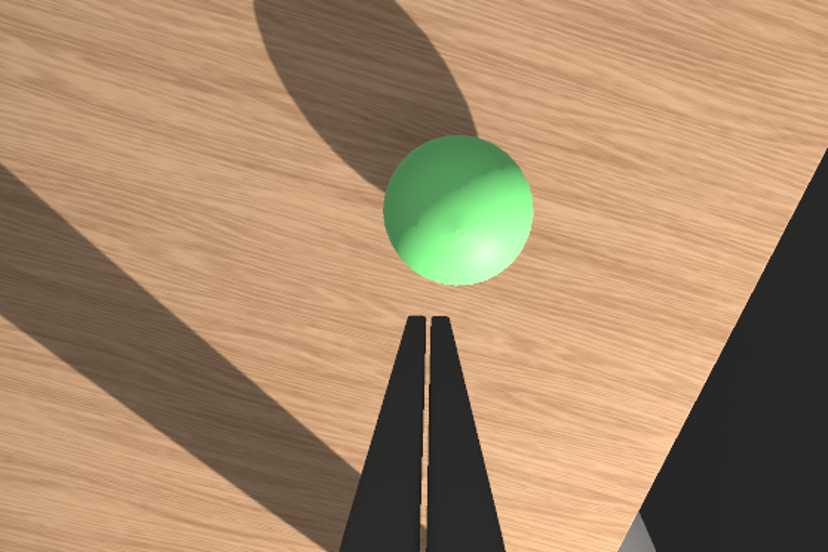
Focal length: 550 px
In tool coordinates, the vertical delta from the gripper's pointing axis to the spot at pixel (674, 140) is 11 millimetres up.
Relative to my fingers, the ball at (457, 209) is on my right.
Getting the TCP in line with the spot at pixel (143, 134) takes 144 millimetres left and 13 millimetres up.
